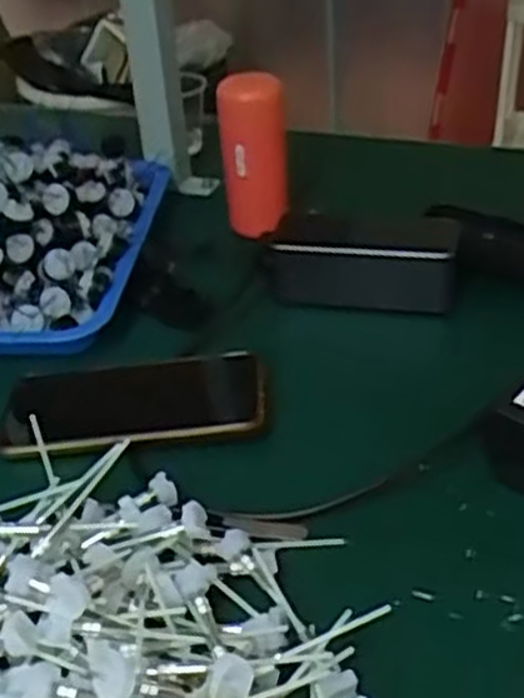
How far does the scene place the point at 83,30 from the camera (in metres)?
2.010

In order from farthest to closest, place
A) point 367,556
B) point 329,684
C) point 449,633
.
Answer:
1. point 367,556
2. point 449,633
3. point 329,684

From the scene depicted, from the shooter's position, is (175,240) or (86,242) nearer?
(86,242)

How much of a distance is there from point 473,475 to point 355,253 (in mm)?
201

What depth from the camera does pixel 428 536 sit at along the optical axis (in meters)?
0.457

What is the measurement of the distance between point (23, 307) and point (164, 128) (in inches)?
10.56

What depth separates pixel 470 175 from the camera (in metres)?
0.864

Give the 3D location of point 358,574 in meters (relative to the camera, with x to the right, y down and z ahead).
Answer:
(0.049, 0.114, 0.432)

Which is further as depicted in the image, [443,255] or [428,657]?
[443,255]

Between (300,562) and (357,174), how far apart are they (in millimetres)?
580

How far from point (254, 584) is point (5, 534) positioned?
5.20 inches

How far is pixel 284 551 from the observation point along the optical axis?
0.447 meters

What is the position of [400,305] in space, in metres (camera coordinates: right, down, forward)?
(0.099, -0.030, 0.630)

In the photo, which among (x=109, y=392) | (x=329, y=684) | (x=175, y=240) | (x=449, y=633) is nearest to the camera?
(x=329, y=684)

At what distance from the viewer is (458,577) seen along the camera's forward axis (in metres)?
0.432

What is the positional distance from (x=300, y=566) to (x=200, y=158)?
578mm

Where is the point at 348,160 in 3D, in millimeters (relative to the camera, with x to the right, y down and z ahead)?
(89, -191, 921)

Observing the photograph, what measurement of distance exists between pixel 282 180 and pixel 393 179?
0.858ft

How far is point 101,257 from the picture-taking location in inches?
26.19

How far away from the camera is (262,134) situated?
67.1 cm

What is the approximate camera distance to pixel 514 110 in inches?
88.34

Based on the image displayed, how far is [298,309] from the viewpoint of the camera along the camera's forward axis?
2.124ft

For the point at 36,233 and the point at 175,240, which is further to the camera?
the point at 175,240
